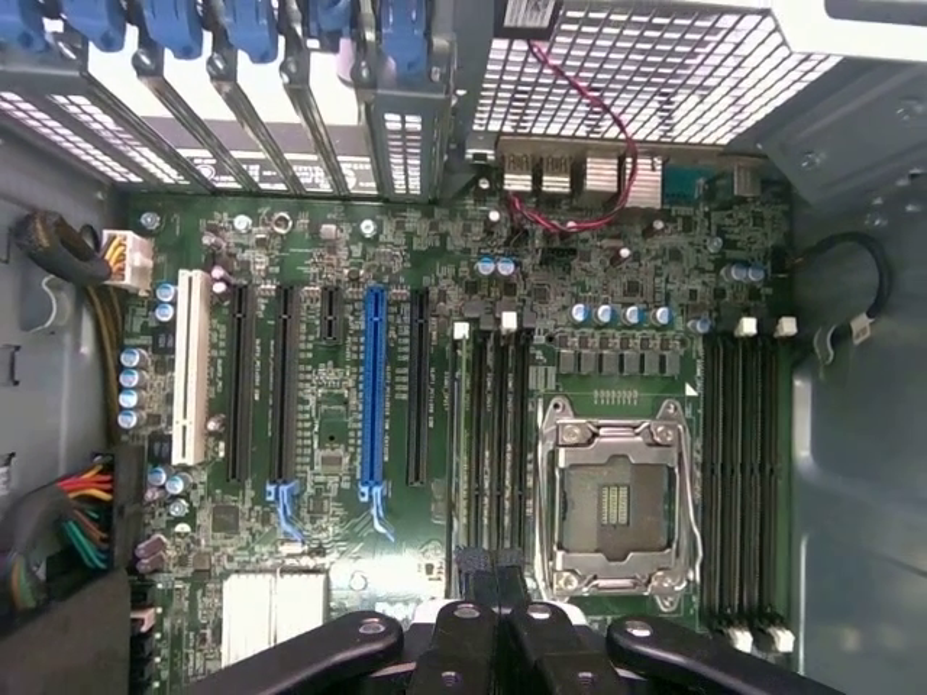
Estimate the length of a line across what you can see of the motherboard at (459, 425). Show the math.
True size ≈ 26.7 cm
Edges: (143, 444), (704, 412)
Apparent size = √((704 - 143)² + (444 - 412)²) = 562 px
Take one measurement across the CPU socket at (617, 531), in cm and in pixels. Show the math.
True size ≈ 8.3 cm
Edges: (616, 592), (621, 420)
Apparent size = √((621 - 616)² + (592 - 420)²) = 172 px
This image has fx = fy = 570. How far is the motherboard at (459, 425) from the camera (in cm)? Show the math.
Depth = focal length × true size / apparent size = 570 × 26.7 / 562 = 27.1 cm
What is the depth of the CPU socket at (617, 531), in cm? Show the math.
Depth = focal length × true size / apparent size = 570 × 8.3 / 172 = 27.5 cm
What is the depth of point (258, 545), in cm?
26.4
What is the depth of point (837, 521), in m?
0.256
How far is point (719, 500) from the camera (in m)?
0.279
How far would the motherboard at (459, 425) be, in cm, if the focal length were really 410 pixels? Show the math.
Depth = focal length × true size / apparent size = 410 × 26.7 / 562 = 19.5 cm
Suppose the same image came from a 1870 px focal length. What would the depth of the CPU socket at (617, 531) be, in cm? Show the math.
Depth = focal length × true size / apparent size = 1870 × 8.3 / 172 = 90.2 cm
